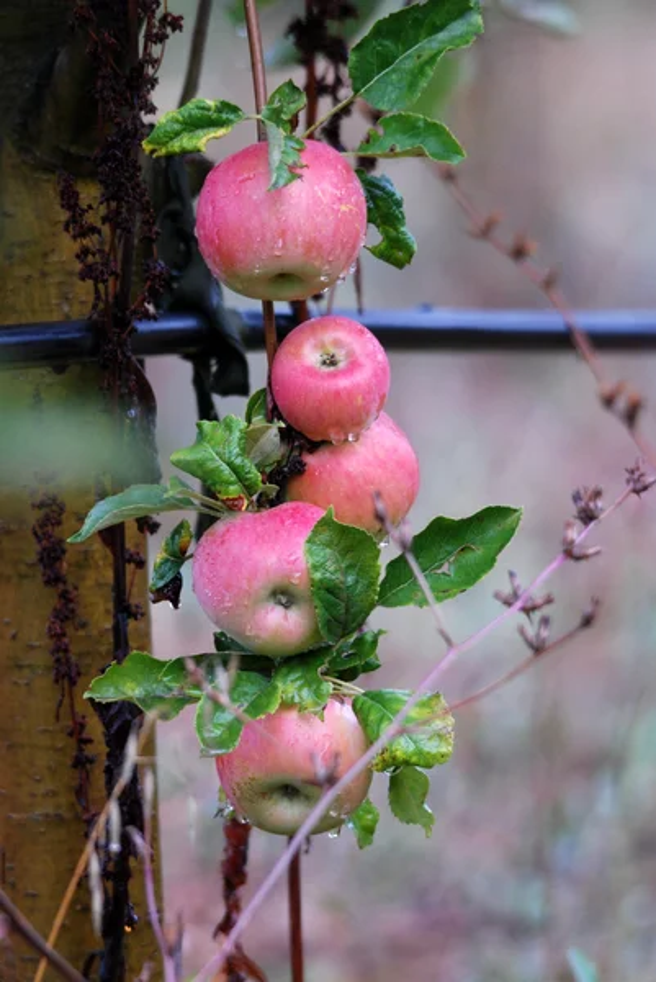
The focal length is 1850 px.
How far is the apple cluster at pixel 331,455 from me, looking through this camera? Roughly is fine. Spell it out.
seven hundred sixty-four millimetres

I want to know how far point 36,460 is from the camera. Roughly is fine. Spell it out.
nine hundred millimetres

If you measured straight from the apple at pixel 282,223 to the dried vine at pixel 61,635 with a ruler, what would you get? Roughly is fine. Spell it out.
two hundred fifty millimetres

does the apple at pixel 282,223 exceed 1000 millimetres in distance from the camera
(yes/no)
no

